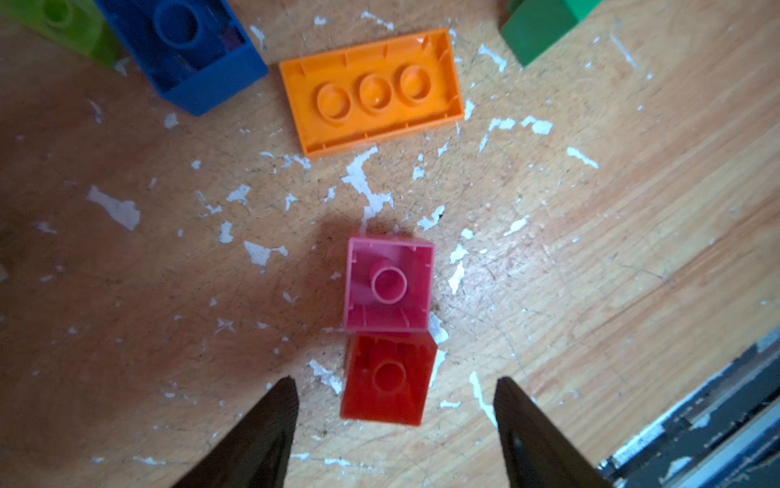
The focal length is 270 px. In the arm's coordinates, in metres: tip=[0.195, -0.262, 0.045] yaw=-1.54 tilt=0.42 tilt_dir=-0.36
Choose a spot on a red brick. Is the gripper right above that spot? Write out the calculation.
Red brick: at (386, 379)
Where the gripper would land: (389, 369)
Gap right in the picture ~ -0.001 m
Gap up in the picture ~ -0.004 m
Picture right, in the arm's axes = (cos(yaw), sin(yaw)) = (cos(-1.54), sin(-1.54)) = (0.031, -1.000)
Picture up, in the arm's axes = (-sin(yaw), cos(yaw)) = (1.000, 0.031)
Move = gap right * picture right + gap up * picture up = -0.001 * (0.031, -1.000) + (-0.004) * (1.000, 0.031) = (-0.004, 0.001) m
New position = tip + move = (0.195, -0.262) + (-0.004, 0.001) = (0.191, -0.261) m
Distance to move = sqrt((-0.004)**2 + 0.001**2) = 0.004 m
Lined up (within 0.02 m)? 0.004 < 0.02, so yes
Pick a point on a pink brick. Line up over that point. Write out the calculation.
Pink brick: at (388, 284)
Where the gripper would land: (389, 369)
Gap right in the picture ~ 0.000 m
Gap up in the picture ~ 0.033 m
Picture right, in the arm's axes = (cos(yaw), sin(yaw)) = (cos(-1.54), sin(-1.54)) = (0.031, -1.000)
Picture up, in the arm's axes = (-sin(yaw), cos(yaw)) = (1.000, 0.031)
Move = gap right * picture right + gap up * picture up = 0.000 * (0.031, -1.000) + 0.033 * (1.000, 0.031) = (0.033, 0.001) m
New position = tip + move = (0.195, -0.262) + (0.033, 0.001) = (0.228, -0.261) m
Distance to move = sqrt(0.033**2 + 0.001**2) = 0.033 m
Lined up to begin with (within 0.02 m)? 0.033 >= 0.02, so no
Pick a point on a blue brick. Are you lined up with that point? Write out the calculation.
Blue brick: at (189, 55)
Where the gripper would land: (389, 369)
Gap right in the picture ~ -0.064 m
Gap up in the picture ~ 0.105 m
Picture right, in the arm's axes = (cos(yaw), sin(yaw)) = (cos(-1.54), sin(-1.54)) = (0.031, -1.000)
Picture up, in the arm's axes = (-sin(yaw), cos(yaw)) = (1.000, 0.031)
Move = gap right * picture right + gap up * picture up = -0.064 * (0.031, -1.000) + 0.105 * (1.000, 0.031) = (0.103, 0.067) m
New position = tip + move = (0.195, -0.262) + (0.103, 0.067) = (0.298, -0.195) m
Distance to move = sqrt(0.103**2 + 0.067**2) = 0.123 m
Lined up (within 0.02 m)? 0.123 >= 0.02, so no
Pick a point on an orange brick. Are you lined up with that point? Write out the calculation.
Orange brick: at (371, 92)
Where the gripper would land: (389, 369)
Gap right in the picture ~ -0.005 m
Gap up in the picture ~ 0.101 m
Picture right, in the arm's axes = (cos(yaw), sin(yaw)) = (cos(-1.54), sin(-1.54)) = (0.031, -1.000)
Picture up, in the arm's axes = (-sin(yaw), cos(yaw)) = (1.000, 0.031)
Move = gap right * picture right + gap up * picture up = -0.005 * (0.031, -1.000) + 0.101 * (1.000, 0.031) = (0.101, 0.008) m
New position = tip + move = (0.195, -0.262) + (0.101, 0.008) = (0.296, -0.254) m
Distance to move = sqrt(0.101**2 + 0.008**2) = 0.101 m
Lined up (within 0.02 m)? 0.101 >= 0.02, so no
